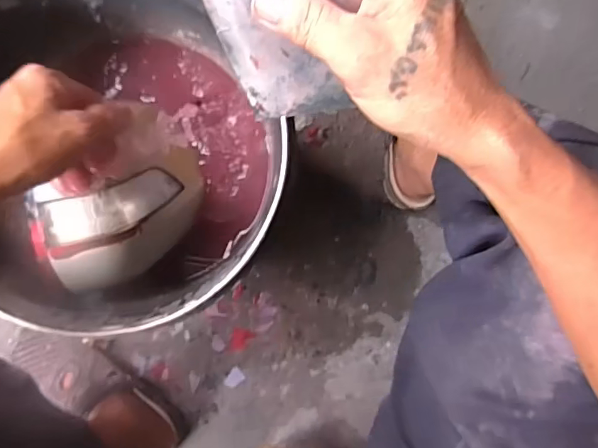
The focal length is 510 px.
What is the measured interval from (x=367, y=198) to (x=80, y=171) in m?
0.47

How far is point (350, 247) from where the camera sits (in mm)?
776

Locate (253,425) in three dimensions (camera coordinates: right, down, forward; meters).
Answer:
(-0.065, 0.292, 0.770)

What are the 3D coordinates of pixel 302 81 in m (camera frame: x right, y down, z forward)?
(0.002, -0.083, 0.285)

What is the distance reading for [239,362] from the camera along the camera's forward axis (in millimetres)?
773

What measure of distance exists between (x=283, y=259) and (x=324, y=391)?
20.6cm

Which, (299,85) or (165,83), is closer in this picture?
(299,85)

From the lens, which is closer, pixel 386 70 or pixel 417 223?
pixel 386 70

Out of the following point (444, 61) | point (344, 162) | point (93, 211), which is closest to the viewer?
point (444, 61)

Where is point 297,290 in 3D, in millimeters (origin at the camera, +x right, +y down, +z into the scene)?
(-1, 99, 779)

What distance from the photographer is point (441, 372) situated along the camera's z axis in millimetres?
392

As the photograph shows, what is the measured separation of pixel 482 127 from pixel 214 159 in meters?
0.40

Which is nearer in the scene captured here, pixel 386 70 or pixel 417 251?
pixel 386 70

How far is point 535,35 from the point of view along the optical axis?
81.7 cm

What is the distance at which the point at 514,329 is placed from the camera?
34.3 cm

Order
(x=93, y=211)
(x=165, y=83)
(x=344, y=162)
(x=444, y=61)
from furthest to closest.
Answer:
(x=344, y=162)
(x=165, y=83)
(x=93, y=211)
(x=444, y=61)

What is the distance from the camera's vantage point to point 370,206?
0.78 m

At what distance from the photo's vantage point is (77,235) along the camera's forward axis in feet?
1.44

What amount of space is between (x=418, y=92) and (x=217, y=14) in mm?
121

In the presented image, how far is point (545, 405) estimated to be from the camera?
0.34 m

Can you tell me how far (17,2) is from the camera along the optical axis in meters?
0.43

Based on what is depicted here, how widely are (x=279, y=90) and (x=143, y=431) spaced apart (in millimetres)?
585

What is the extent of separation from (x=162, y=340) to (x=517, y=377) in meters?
0.55
